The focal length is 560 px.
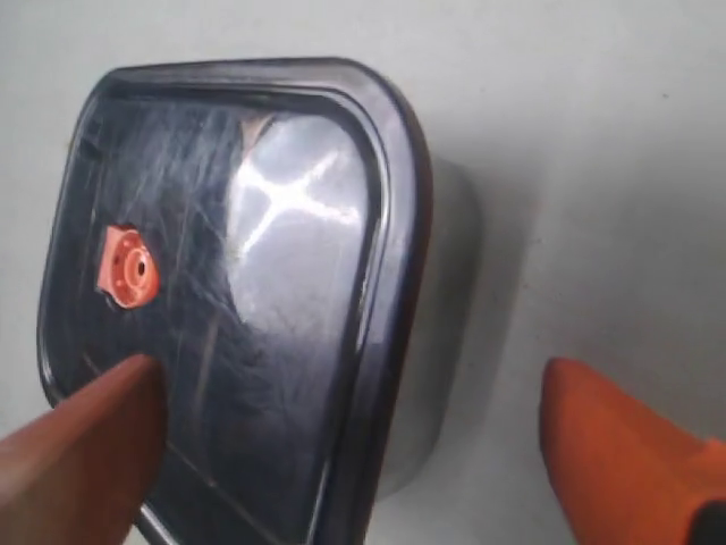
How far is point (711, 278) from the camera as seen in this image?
0.143 m

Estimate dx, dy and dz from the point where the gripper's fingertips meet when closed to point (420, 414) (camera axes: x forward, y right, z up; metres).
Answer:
(0.077, 0.021, -0.027)

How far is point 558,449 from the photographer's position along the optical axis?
110 mm

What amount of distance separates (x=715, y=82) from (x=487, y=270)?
0.081 meters

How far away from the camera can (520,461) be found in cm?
17.4

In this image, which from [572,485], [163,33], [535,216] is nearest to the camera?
[572,485]

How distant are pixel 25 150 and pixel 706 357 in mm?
563

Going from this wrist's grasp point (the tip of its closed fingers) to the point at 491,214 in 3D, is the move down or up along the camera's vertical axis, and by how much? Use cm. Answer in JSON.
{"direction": "up", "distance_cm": 4.3}

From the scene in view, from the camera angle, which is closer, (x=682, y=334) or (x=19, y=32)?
(x=682, y=334)

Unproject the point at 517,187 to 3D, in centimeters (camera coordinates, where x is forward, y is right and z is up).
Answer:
(18.0, 5.0, 2.0)

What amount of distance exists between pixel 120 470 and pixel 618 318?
0.425ft

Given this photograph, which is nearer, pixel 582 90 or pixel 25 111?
pixel 582 90

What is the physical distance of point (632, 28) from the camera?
161 millimetres

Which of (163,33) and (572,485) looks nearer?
(572,485)

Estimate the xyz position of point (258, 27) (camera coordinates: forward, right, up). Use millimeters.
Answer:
(284, -52, 111)

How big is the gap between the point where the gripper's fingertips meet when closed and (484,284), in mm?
81

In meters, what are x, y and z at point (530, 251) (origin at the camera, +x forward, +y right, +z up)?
(0.176, 0.053, -0.001)

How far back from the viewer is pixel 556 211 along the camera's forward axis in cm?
17.1

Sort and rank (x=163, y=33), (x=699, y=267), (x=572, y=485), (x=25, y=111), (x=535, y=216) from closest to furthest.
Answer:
(x=572, y=485), (x=699, y=267), (x=535, y=216), (x=163, y=33), (x=25, y=111)

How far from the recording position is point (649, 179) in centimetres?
15.4

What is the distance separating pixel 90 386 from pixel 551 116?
0.146 meters

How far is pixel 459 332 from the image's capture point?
0.189m

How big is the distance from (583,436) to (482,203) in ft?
0.328

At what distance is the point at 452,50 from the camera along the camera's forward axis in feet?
0.660

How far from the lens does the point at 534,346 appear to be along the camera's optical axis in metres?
0.173

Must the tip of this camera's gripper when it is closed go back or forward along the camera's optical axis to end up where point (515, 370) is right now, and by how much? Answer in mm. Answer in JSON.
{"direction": "forward", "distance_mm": 57}
